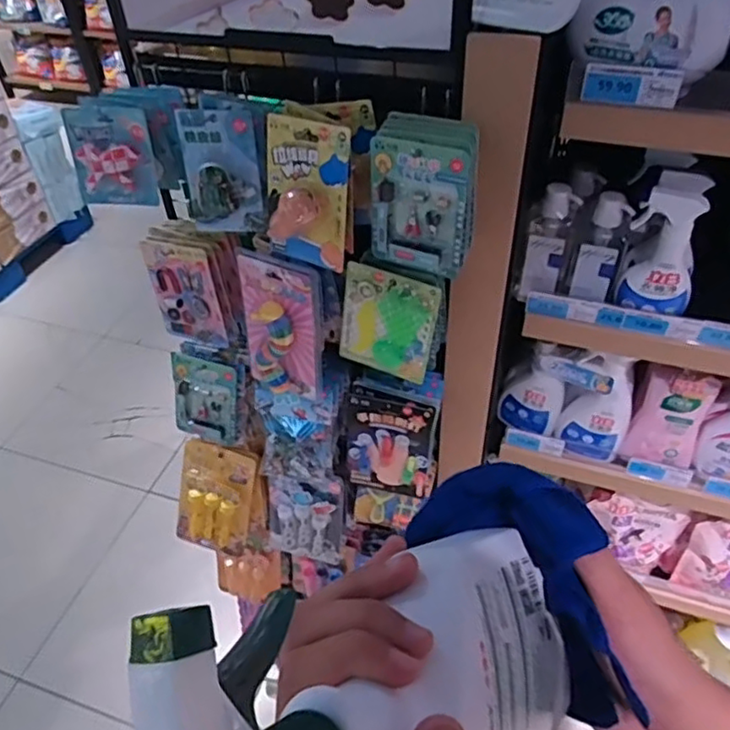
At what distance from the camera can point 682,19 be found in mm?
615

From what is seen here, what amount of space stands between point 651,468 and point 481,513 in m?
0.839

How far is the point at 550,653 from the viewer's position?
317mm

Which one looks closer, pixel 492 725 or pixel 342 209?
pixel 492 725

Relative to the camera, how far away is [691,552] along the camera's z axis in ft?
4.008

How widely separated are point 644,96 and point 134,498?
1.912m

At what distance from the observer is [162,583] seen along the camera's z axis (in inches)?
73.48

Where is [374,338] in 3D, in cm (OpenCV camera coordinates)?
(1.3, -3.6, 83.6)

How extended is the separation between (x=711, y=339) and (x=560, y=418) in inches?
11.79

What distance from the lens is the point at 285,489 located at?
44.12 inches

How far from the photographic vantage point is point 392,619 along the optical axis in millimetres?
229

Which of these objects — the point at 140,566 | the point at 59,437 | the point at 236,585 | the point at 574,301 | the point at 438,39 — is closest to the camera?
the point at 438,39

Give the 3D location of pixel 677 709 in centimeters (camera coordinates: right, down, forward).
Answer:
(15.1, 16.7, 30.3)

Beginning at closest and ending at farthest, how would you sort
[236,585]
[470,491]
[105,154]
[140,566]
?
[470,491], [105,154], [236,585], [140,566]

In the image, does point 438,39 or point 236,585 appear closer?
point 438,39

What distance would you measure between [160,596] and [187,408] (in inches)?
41.34

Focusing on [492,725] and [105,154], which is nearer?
[492,725]

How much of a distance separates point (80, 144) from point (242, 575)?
942 mm

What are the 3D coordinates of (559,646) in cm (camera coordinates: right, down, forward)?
(10.1, 14.7, 32.5)

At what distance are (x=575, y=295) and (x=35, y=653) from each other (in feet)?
5.790

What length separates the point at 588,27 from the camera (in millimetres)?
659

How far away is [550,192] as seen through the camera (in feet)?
2.703

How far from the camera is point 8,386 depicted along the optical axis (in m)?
2.499
